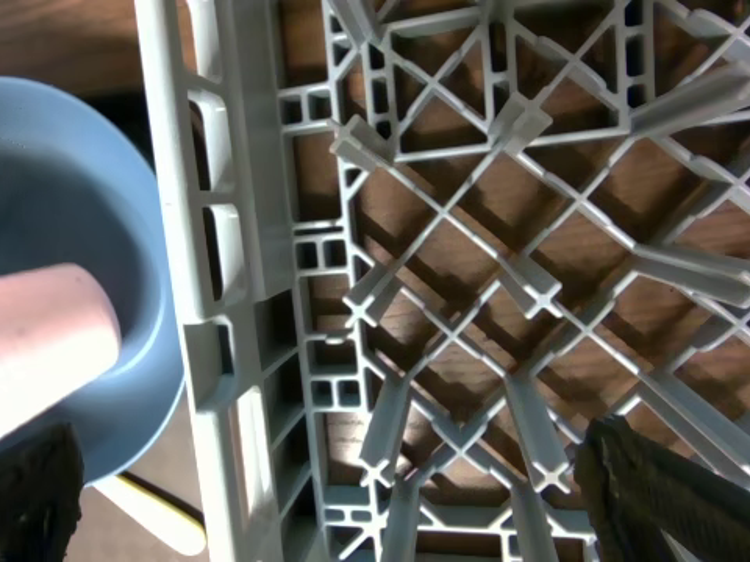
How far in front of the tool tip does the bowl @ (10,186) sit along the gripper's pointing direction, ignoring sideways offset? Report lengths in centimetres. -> Around 20.1 centimetres to go.
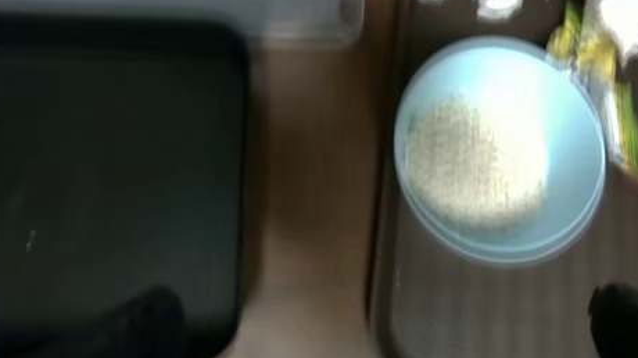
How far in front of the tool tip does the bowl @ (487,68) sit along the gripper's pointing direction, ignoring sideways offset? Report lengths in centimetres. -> Around 19.3 centimetres to go.
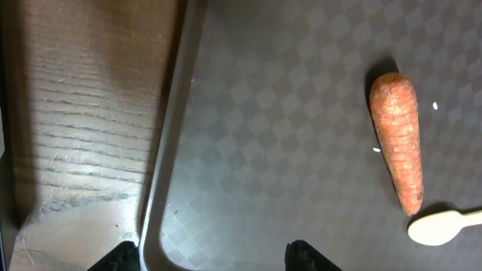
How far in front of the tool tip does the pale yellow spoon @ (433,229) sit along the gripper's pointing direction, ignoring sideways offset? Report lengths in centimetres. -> Around 13.8 centimetres to go.
